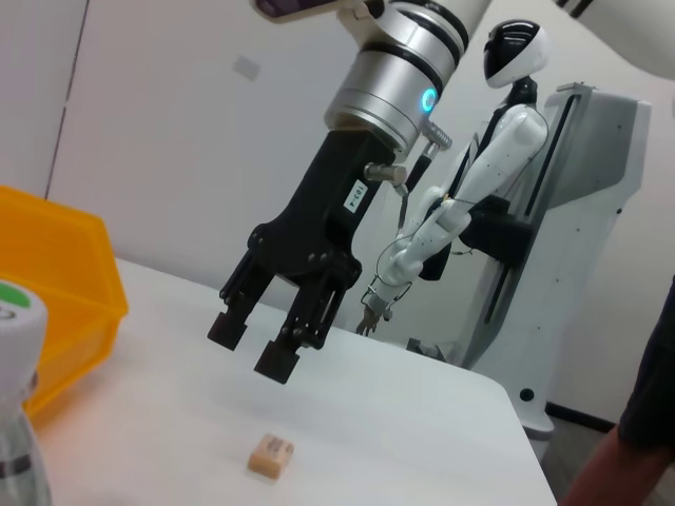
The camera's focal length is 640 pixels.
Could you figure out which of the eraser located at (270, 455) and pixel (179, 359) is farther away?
Pixel (179, 359)

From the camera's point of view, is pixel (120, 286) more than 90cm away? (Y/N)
N

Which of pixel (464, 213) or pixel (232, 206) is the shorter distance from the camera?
Pixel (232, 206)

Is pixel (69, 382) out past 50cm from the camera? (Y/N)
N

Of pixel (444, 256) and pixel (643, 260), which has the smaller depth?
Pixel (444, 256)

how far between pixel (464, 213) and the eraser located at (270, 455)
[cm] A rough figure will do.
149cm

